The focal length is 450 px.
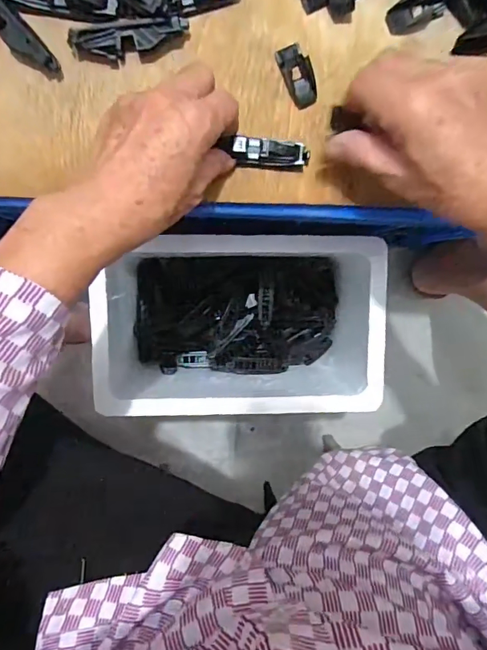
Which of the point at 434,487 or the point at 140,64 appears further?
the point at 434,487

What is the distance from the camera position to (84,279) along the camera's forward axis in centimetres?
24.2

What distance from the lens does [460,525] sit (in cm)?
33.3

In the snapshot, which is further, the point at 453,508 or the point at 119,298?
the point at 119,298

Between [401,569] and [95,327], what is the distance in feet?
1.118

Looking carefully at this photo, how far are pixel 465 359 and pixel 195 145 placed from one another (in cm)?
58.5

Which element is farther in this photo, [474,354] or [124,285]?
[474,354]

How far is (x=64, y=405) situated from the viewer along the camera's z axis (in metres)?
0.644

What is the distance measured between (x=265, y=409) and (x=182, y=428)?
25.6 cm

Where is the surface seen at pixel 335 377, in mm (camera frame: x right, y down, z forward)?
(114, 65, 557)

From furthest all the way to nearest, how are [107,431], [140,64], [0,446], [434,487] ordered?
[107,431], [434,487], [140,64], [0,446]

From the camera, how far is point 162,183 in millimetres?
258

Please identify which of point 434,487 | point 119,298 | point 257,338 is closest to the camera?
point 434,487

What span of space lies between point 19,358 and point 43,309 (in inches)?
1.09

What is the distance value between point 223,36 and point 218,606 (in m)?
0.379

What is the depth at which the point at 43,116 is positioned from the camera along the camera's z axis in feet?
1.073

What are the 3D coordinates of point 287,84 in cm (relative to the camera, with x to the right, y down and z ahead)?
(3.2, -17.6, 32.9)

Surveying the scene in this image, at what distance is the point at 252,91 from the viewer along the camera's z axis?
0.332 m

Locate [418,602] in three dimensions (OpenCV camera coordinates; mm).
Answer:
(114, 181, 293)

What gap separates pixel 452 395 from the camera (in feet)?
2.243

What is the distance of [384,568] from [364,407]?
0.189m

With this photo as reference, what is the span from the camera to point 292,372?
1.926ft

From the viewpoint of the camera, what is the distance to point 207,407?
1.596 feet
